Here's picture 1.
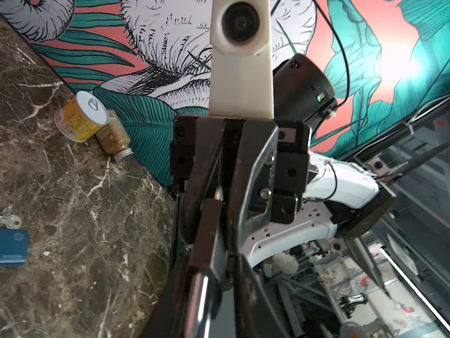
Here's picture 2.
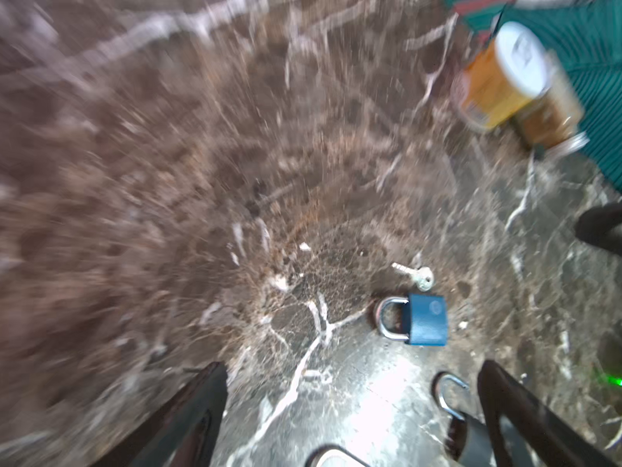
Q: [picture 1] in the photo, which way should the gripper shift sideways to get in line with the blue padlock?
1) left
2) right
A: 1)
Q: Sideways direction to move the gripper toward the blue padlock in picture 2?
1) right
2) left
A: 1)
